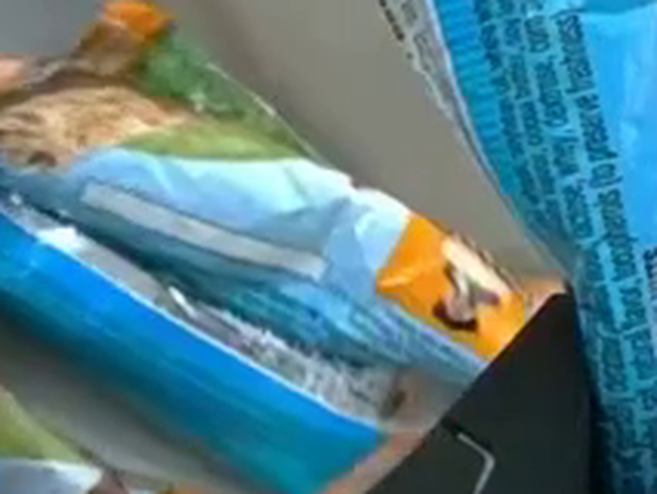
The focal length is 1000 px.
Range to point 97,310? Roughly 18.6 centimeters.
Relative to point 559,375, how far back does point 371,331 sit? Roughly 10.4 centimeters.
How far off is point 371,331 from point 599,205? Roughly 11.2 centimeters.
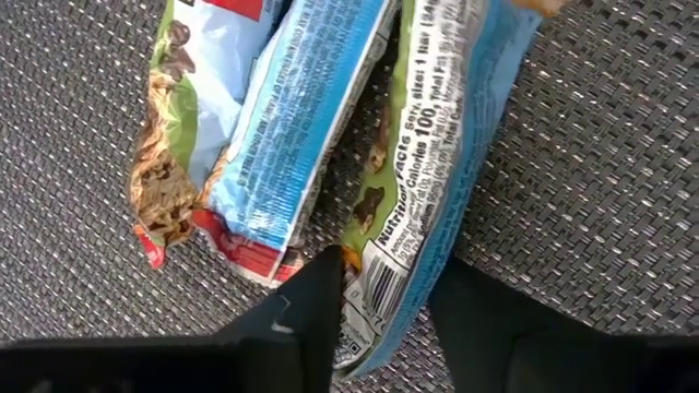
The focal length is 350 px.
Range to point 90,286? Roughly 14.1 centimeters.
Relative to point 335,366, how far back does point 129,169 sit? Roughly 4.2 centimeters.
How far off is point 56,221 from point 90,286? Roughly 3.0 centimeters.
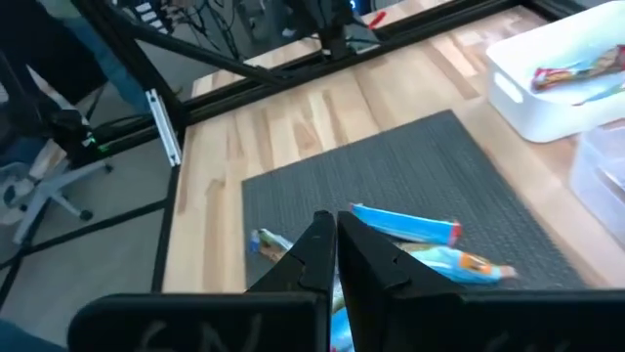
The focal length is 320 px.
Range to point 566,110? Roughly 36.7 centimeters.
Relative to point 602,267, how far back does point 295,106 sit? Roughly 31.3 centimeters.
How far off is point 295,106 from point 458,179? Roughly 33.6 centimeters.
